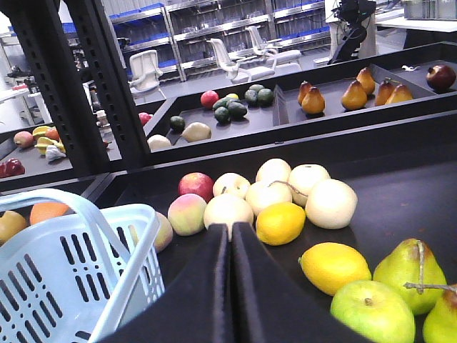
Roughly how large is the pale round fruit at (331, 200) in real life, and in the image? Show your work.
True size ≈ 7.9 cm
Opposite edges: (323, 227), (338, 181)
Size in pixels = √((338 − 323)² + (227 − 181)²) = 48 px
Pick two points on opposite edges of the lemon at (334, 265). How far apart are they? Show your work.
True size ≈ 7.3 cm
Opposite edges: (307, 277), (361, 254)
Size in pixels = √((361 − 307)² + (277 − 254)²) = 59 px
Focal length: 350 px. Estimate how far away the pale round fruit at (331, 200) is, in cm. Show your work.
Depth = focal length × true size ÷ size in pixels = 350 × 7.9 ÷ 48 = 57.6 cm
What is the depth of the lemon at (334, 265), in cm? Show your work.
Depth = focal length × true size ÷ size in pixels = 350 × 7.3 ÷ 59 = 43.3 cm
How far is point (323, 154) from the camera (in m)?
0.797
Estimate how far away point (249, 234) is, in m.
0.109
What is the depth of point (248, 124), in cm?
121.7
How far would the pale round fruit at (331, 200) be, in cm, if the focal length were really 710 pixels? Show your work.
Depth = focal length × true size ÷ size in pixels = 710 × 7.9 ÷ 48 = 116.9 cm
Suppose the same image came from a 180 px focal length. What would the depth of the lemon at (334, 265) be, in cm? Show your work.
Depth = focal length × true size ÷ size in pixels = 180 × 7.3 ÷ 59 = 22.3 cm
